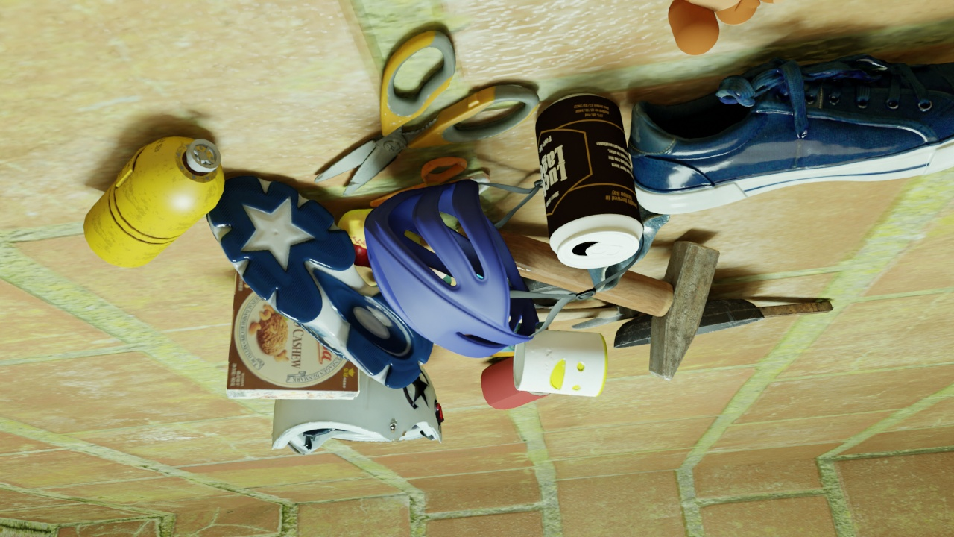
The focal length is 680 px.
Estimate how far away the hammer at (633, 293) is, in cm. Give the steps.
Opposite edges: (501, 233), (706, 303)
Physical size across the view ≈ 24.0 cm
Size in the image = √((706 − 501)² + (303 − 233)²) = 217 px
Distance from the camera = focal length × physical size ÷ size in the image = 680 × 24.0 ÷ 217 = 75.2 cm
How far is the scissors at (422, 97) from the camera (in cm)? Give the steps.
Opposite edges: (448, 35), (344, 195)
Physical size across the view ≈ 16.0 cm
Size in the image = √((448 − 344)² + (195 − 35)²) = 191 px
Distance from the camera = focal length × physical size ÷ size in the image = 680 × 16.0 ÷ 191 = 57.0 cm
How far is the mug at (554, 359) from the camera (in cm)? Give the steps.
Opposite edges: (513, 363), (607, 363)
Physical size across the view ≈ 12.2 cm
Size in the image = 607 − 513 = 94 px
Distance from the camera = focal length × physical size ÷ size in the image = 680 × 12.2 ÷ 94 = 88.3 cm
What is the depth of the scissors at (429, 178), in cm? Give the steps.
Opposite edges: (370, 201), (488, 174)
Physical size across the view ≈ 11.8 cm
Size in the image = √((488 − 370)² + (201 − 174)²) = 121 px
Distance from the camera = focal length × physical size ÷ size in the image = 680 × 11.8 ÷ 121 = 66.3 cm
